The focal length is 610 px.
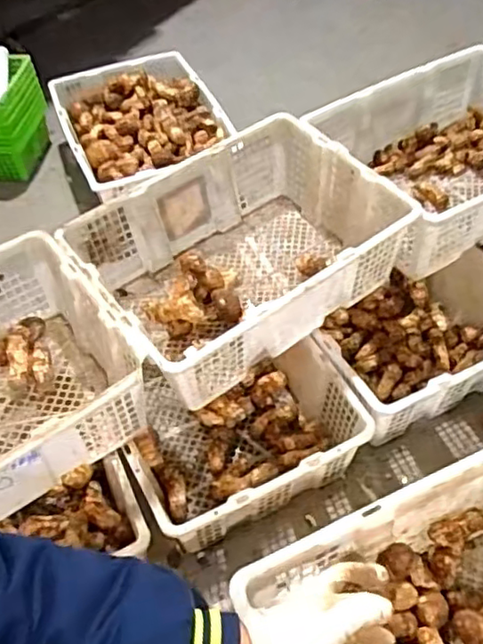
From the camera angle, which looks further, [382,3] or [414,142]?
[382,3]

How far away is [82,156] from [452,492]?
1.134 meters

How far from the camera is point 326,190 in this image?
1.135 m

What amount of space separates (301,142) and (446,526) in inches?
28.32

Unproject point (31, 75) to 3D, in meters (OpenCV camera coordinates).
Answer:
(-0.498, -0.584, 1.489)

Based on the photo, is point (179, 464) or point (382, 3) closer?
point (179, 464)

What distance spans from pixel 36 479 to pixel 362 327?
675mm

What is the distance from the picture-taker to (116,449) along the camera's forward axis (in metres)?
0.906

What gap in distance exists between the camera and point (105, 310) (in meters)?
0.862

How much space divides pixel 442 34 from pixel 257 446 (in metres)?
1.677

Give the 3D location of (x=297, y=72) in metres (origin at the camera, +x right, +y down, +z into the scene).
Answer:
(0.183, -0.807, 2.030)

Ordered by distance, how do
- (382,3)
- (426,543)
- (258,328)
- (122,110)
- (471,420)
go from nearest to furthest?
(426,543)
(258,328)
(471,420)
(122,110)
(382,3)

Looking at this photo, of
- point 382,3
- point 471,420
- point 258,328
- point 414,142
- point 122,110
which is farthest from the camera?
point 382,3

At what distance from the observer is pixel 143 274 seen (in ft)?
3.719

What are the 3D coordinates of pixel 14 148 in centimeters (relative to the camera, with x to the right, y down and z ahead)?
(-54.6, -41.4, 150.2)

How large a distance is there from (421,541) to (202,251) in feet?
2.254

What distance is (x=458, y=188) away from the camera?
1244 mm

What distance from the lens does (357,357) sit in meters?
1.189

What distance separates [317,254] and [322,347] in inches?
7.66

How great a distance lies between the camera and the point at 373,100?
123.7 centimetres

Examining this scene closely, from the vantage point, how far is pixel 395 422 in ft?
3.349

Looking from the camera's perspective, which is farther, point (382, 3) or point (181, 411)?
point (382, 3)

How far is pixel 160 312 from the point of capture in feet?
3.363
